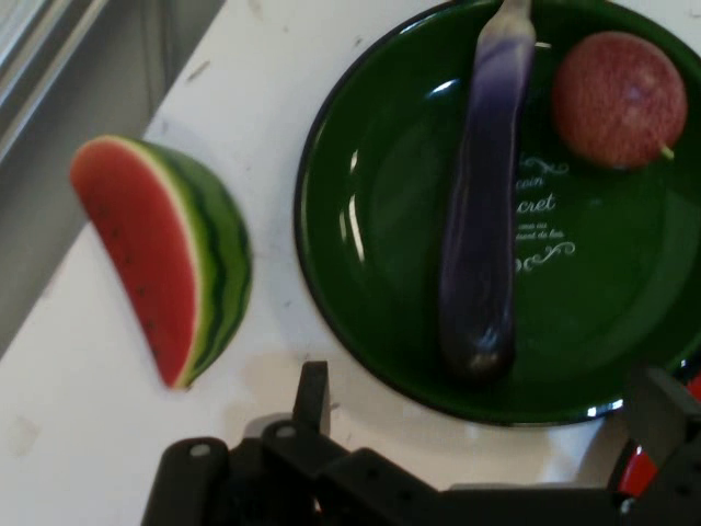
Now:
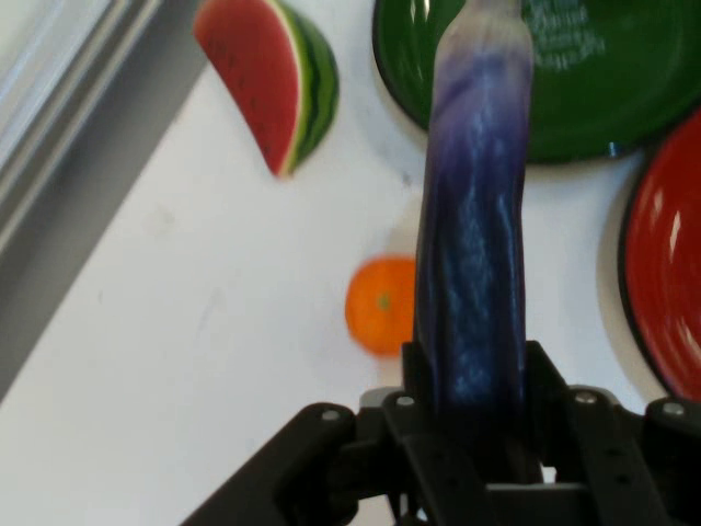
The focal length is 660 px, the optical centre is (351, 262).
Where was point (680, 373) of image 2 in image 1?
out of view
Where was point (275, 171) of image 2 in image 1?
[168, 382]
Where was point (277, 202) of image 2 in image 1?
[171, 416]
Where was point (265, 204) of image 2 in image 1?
[155, 418]
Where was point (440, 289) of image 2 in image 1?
moved
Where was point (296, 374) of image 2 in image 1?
out of view
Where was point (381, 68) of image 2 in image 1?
[304, 269]
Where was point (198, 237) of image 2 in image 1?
[68, 456]
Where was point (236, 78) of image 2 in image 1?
[120, 254]
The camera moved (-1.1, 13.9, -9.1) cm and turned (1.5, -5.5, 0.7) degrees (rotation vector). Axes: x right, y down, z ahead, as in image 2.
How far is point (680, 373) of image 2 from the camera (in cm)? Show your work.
Match in image 1: out of view, so can't triangulate
Depth by eye: about 35.2 cm
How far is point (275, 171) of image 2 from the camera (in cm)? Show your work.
Match in image 1: (168, 382)
Lens distortion: small
Corrected for the turn = (168, 382) rotated by (-1.5, 5.5, -0.7) degrees = (235, 399)
Disparity in y = 399 - 171 = 228 px
Pixels from centre = 399 - 262 = 137 px
Depth = (focal length * move down - pixels from centre * move ahead) / disparity = (660 * 13.9 - 137 * (-9.1)) / 228 = (9174 - (-1246.7)) / 228 = 10420.7 / 228 = 45.7 cm
